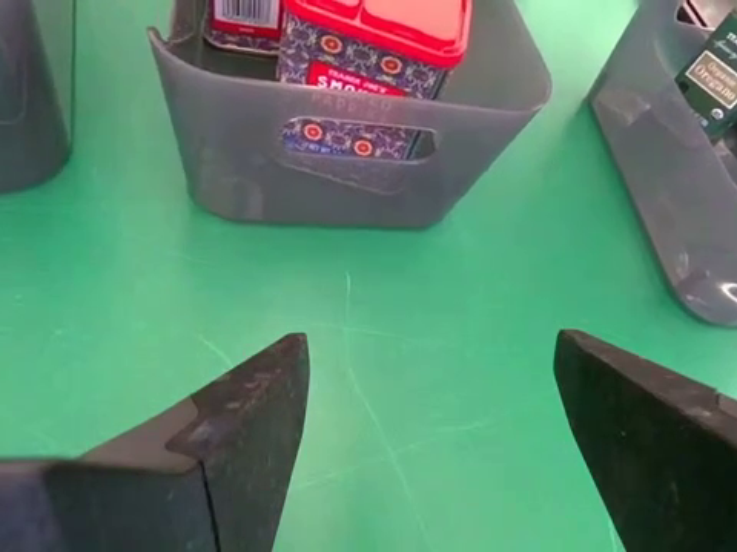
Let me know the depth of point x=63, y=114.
0.220 m.
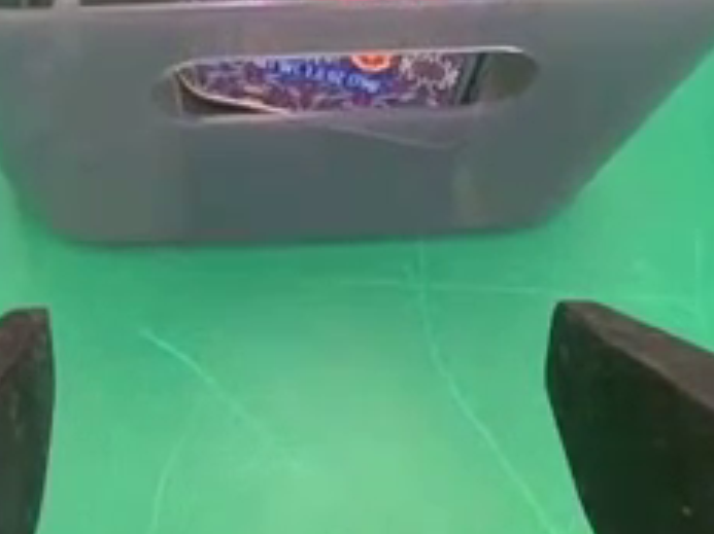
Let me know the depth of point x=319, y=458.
0.203 m.
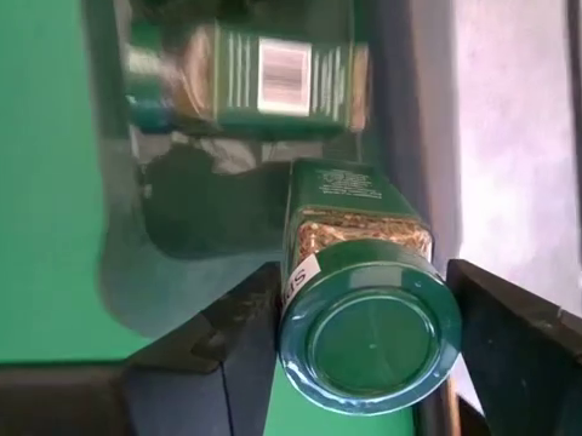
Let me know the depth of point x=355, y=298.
0.086 m.
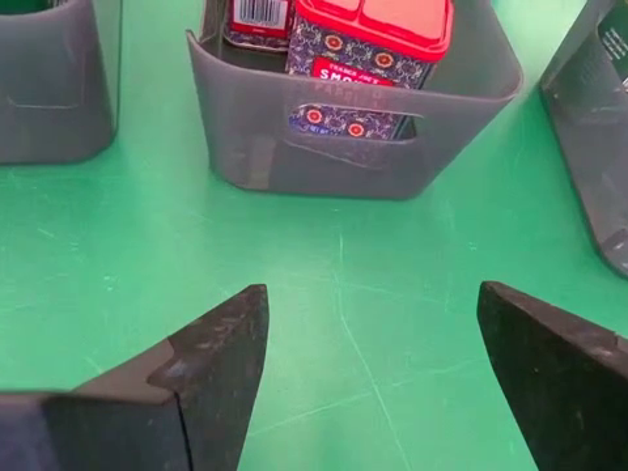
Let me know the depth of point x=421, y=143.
0.206 m.
